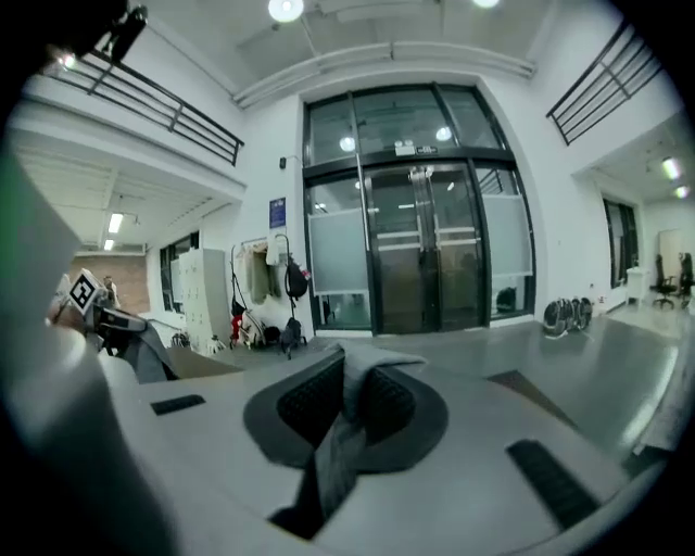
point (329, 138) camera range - 2.37 m
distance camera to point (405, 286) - 2.17 m
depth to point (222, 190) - 1.93 m
